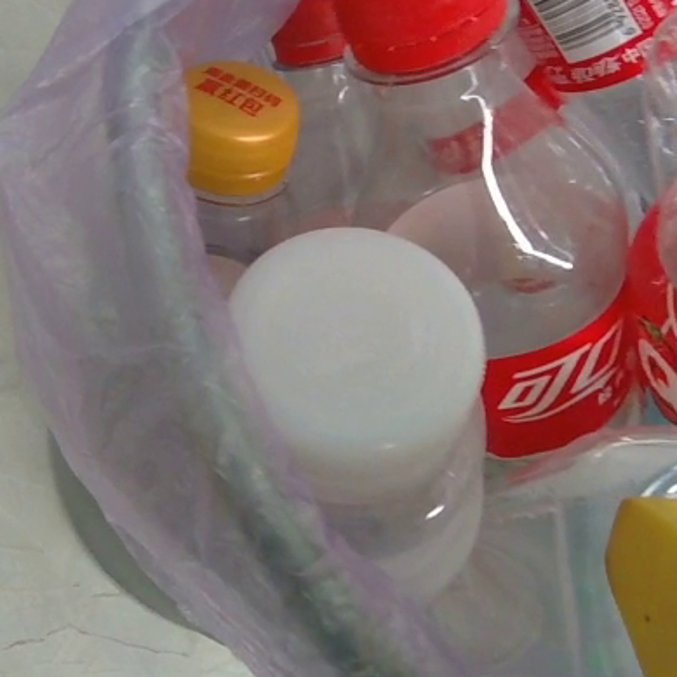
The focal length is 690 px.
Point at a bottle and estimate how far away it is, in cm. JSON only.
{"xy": [361, 333], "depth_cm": 10.0}
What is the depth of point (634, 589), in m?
0.087
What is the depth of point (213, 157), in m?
0.148
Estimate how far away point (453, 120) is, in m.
0.133
